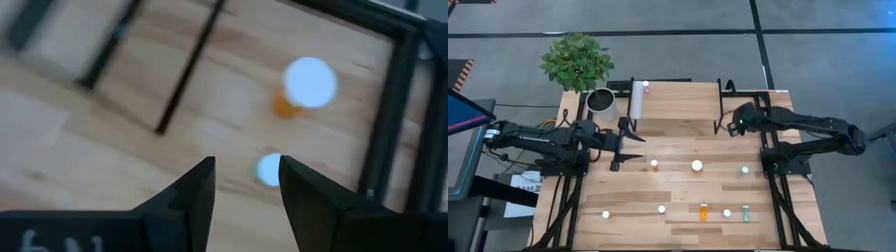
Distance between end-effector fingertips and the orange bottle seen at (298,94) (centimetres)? Roughly 10.8 centimetres
